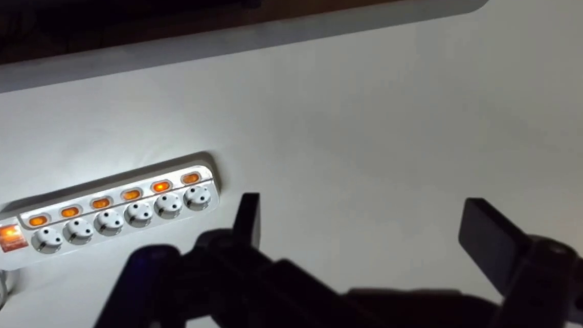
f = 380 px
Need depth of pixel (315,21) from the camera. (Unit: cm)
54.3 cm.
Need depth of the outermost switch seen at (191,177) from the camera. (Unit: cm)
53.1 cm.
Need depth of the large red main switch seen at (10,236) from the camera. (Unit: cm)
50.3 cm.
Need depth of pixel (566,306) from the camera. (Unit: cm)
8.5 cm.
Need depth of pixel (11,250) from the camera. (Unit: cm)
50.7 cm.
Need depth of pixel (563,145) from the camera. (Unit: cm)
68.9 cm.
